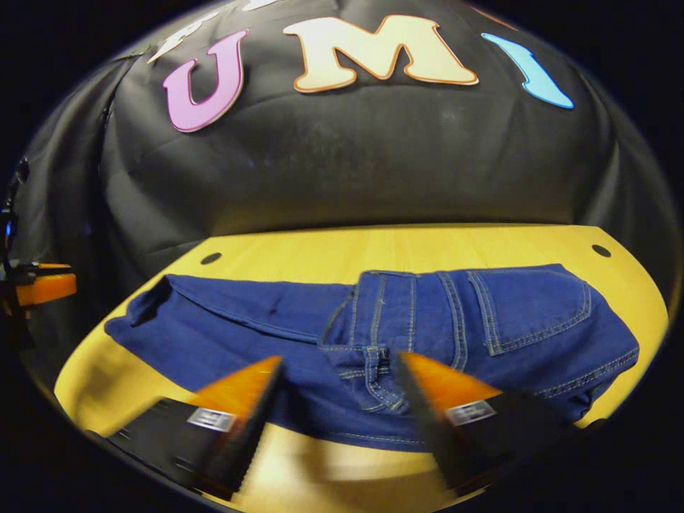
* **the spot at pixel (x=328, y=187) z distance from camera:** 0.474 m
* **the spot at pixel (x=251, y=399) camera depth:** 0.081 m
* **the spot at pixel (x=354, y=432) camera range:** 0.119 m
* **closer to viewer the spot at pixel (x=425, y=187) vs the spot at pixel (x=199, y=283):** the spot at pixel (x=199, y=283)
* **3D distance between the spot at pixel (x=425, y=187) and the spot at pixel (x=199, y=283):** 0.469 m
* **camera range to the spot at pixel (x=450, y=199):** 0.430 m
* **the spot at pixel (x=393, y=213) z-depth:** 0.485 m
